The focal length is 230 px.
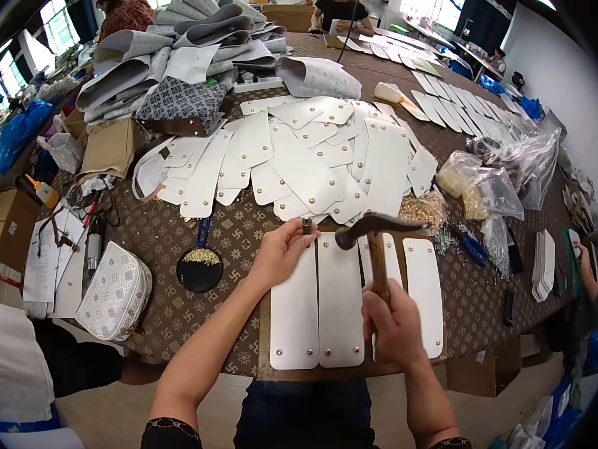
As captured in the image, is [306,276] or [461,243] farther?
[461,243]

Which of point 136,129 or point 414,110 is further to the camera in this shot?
point 414,110

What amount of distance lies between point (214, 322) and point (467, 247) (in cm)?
62.0

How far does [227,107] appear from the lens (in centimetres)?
70.0

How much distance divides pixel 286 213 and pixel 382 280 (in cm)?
25.6

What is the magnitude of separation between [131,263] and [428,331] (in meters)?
0.611

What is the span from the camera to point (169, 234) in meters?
0.467

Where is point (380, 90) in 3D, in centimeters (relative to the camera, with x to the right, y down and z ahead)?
(32.8, -52.5, 74.9)

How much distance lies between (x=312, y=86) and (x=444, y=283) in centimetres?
68.4

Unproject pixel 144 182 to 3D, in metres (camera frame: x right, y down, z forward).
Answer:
(-0.428, -0.121, 0.526)

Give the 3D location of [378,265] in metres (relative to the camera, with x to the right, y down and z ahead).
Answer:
(0.103, 0.051, 0.281)

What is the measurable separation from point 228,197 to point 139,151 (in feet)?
1.174

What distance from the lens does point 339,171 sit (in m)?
0.464

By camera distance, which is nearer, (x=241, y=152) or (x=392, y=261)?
(x=392, y=261)

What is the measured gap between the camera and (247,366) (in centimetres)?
35.3

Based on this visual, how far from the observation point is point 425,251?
462 millimetres

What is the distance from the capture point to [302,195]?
0.467 meters

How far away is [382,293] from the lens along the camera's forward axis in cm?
27.9

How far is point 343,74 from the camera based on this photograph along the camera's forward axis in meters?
0.697

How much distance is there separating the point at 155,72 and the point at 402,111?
0.945m

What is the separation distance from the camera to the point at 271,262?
37.5 centimetres

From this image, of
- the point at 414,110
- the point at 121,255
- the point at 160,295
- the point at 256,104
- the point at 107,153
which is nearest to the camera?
the point at 121,255

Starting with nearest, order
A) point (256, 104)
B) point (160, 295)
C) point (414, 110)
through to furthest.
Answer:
point (160, 295) → point (256, 104) → point (414, 110)
